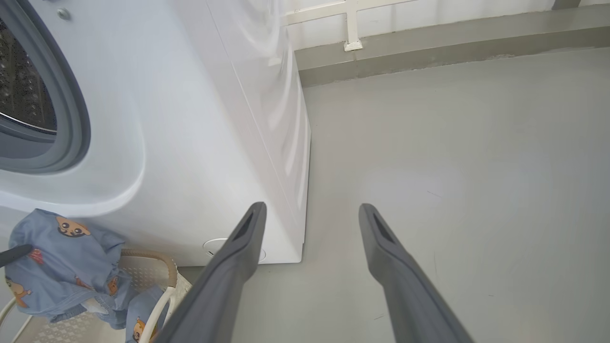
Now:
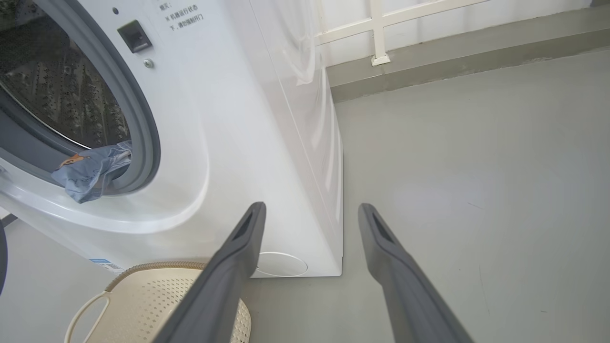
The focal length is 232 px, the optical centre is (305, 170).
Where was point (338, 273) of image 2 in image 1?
[298, 260]
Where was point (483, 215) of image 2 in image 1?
[441, 204]
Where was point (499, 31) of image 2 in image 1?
[468, 25]
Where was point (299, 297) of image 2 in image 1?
[257, 287]
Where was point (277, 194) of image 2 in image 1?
[227, 181]
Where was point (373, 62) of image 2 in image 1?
[346, 47]
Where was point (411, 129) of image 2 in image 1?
[379, 118]
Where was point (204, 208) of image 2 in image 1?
[143, 193]
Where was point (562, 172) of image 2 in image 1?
[516, 164]
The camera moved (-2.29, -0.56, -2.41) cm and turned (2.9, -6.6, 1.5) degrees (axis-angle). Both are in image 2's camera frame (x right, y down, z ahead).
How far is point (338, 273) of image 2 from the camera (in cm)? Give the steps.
Match in image 1: (298, 260)
Lens distortion: small
Corrected for the turn = (298, 260) rotated by (-2.9, 6.6, -1.5) degrees = (327, 274)
Disparity in x = 327 − 338 = -11 px
Pixels from centre = 327 − 305 = 22 px
Depth = (focal length × move right − pixels from centre × move ahead) ÷ disparity = (232 × (-2.29) − 22 × (-2.41)) ÷ (-11) = (-531.28 − (-53.02)) ÷ (-11) = -478.26 ÷ (-11) = 43.5 cm
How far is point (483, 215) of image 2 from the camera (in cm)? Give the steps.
Match in image 1: (441, 204)
Lens distortion: small
Corrected for the turn = (441, 204) rotated by (-2.9, 6.6, -1.5) degrees = (482, 215)
Disparity in x = 482 − 483 = -1 px, too small to triangulate
Depth by eye ≈ 44.5 cm
